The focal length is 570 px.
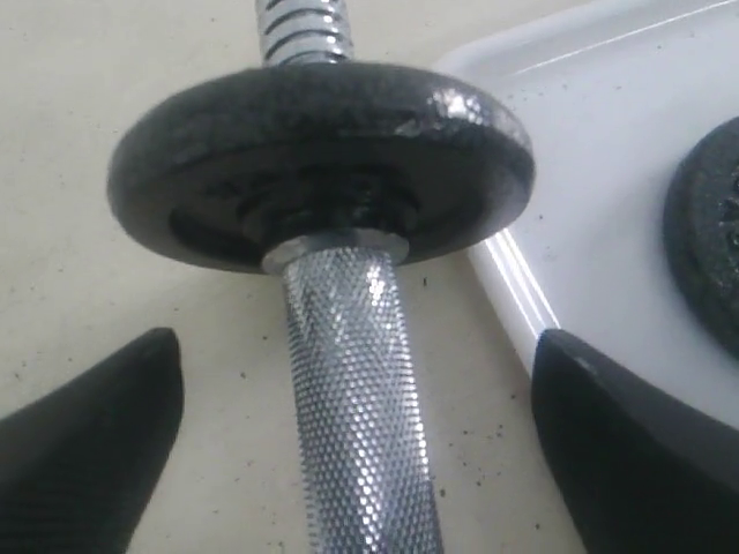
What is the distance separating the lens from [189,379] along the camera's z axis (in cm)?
16.5

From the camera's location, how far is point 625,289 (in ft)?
0.56

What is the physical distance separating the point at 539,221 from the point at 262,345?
9.4 cm

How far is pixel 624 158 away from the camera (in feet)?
0.61

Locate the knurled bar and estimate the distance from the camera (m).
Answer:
(352,392), 0.091 m

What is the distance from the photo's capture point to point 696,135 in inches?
7.43

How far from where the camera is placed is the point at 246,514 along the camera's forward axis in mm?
151

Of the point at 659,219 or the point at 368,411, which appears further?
the point at 659,219

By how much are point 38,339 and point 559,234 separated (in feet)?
0.53

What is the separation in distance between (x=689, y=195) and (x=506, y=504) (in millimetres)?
103

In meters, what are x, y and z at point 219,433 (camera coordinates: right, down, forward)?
(-0.041, 0.051, 0.159)

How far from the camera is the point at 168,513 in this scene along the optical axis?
0.500 ft

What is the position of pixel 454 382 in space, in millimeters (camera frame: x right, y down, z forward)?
(25, 37, 162)

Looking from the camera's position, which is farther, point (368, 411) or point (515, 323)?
point (515, 323)

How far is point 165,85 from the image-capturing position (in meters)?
0.20

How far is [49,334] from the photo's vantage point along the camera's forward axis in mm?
172

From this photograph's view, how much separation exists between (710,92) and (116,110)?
20.5 cm
